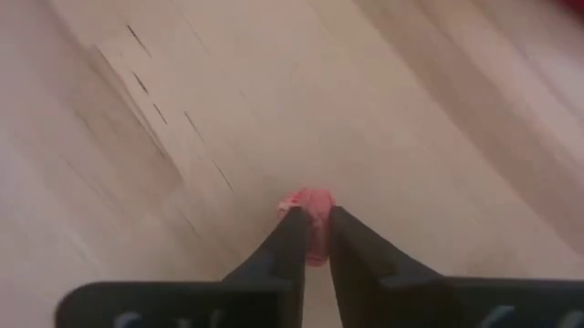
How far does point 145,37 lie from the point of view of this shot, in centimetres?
About 13.3 centimetres

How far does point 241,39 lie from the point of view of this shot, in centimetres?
About 13.5 centimetres

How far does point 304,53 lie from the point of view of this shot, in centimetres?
About 13.6 centimetres

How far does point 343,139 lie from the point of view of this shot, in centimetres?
About 13.2 centimetres

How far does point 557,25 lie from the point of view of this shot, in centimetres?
About 14.4 centimetres

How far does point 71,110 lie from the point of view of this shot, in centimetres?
About 12.8 centimetres

